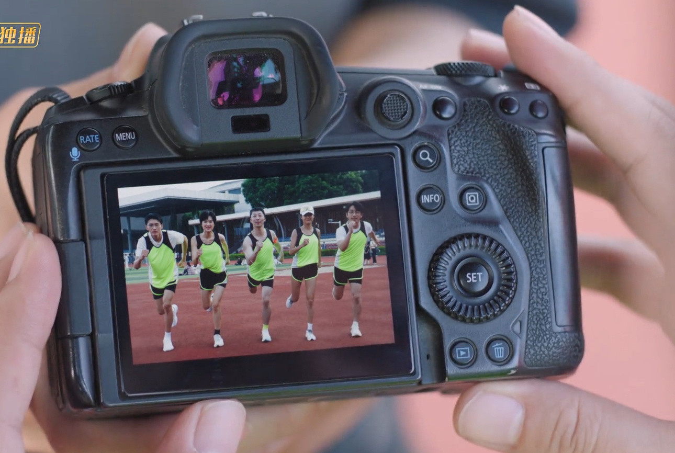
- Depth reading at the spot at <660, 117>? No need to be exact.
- 10 inches.
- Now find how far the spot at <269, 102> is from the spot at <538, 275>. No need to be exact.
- 3 inches.
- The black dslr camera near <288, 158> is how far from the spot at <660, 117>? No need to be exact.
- 4 inches.
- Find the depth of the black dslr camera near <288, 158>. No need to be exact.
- 9 inches.
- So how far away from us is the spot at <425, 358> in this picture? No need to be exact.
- 9 inches.
